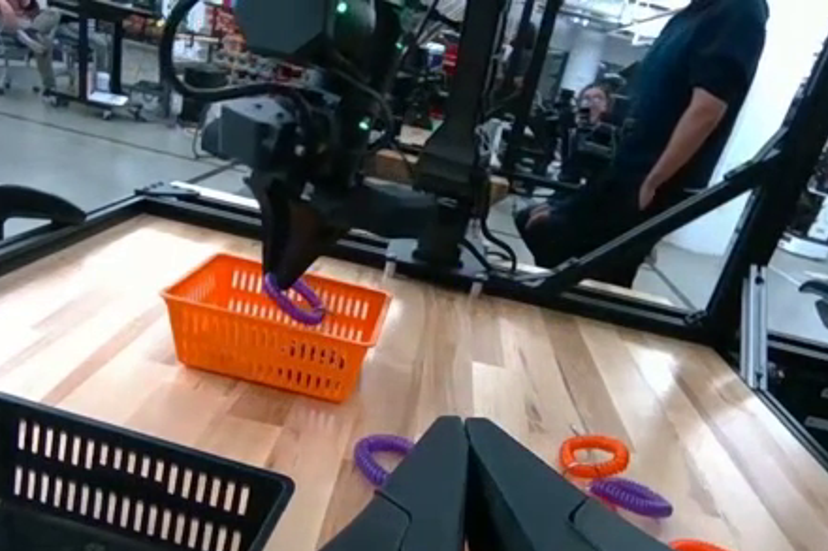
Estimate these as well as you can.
Laying a cloth over one half of the frame, right or left, which half leaves the part of the black basket at 17,488 uncovered? Right.
If I poke the orange basket at 238,339 on its left side, will it slide toward the centre of the photo? Yes.
